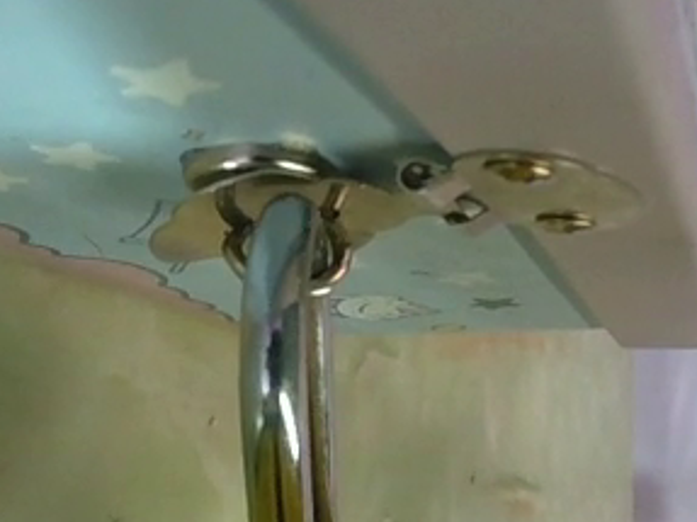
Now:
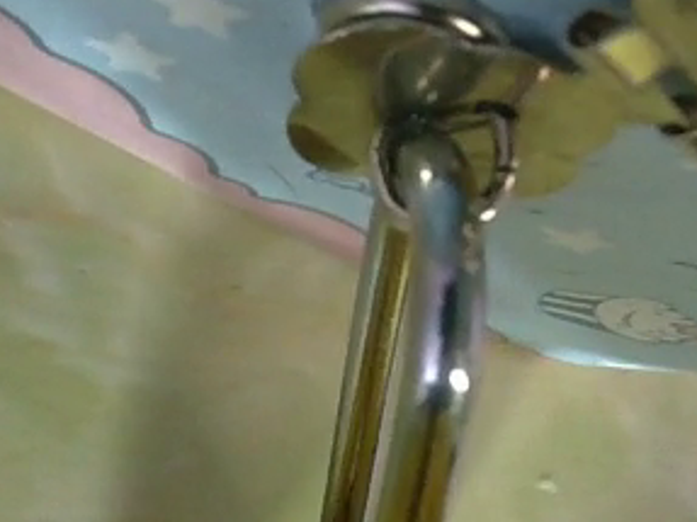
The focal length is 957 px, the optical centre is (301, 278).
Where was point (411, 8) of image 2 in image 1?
moved
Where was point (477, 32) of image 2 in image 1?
moved
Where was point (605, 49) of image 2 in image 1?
moved
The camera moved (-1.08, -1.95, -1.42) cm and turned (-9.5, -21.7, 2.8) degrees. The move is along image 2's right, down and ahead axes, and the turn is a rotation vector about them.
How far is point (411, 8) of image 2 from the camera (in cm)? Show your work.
Same point in image 1: it moved, so can't triangulate
Depth by eye ≈ 5.1 cm
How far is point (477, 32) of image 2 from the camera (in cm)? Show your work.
Same point in image 1: it moved, so can't triangulate
Depth by eye ≈ 5.1 cm
